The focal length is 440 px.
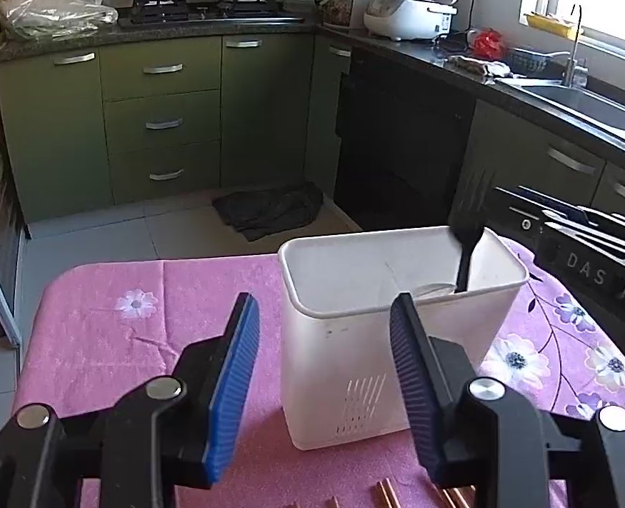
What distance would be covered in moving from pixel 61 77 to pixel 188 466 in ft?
5.335

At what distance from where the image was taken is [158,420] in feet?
0.250

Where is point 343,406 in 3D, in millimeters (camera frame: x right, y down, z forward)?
(20, 100, 275)

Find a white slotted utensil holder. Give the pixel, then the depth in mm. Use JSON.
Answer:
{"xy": [363, 346], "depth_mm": 235}

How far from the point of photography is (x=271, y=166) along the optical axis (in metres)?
1.965

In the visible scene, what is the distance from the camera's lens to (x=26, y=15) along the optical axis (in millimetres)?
1135

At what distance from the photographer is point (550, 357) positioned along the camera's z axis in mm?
396

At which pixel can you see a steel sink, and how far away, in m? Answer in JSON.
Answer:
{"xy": [592, 103], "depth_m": 1.100}

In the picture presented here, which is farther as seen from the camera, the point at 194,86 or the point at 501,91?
the point at 194,86

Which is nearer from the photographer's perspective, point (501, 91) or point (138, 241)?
point (501, 91)

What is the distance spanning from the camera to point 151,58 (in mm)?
1410

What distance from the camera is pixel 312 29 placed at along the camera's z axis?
1.624 m

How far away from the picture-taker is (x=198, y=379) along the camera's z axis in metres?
0.092

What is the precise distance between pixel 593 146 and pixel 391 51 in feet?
2.420

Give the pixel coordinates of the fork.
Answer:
(465, 264)

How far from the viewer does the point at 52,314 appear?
38.9cm

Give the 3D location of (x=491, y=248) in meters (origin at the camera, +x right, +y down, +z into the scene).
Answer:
(0.119, -0.002, 0.277)

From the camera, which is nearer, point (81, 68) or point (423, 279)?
point (423, 279)

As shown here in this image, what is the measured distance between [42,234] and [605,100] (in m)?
2.167

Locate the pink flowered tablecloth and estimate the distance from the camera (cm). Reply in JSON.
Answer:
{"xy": [128, 339], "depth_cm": 38.2}

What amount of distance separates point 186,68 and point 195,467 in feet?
5.455
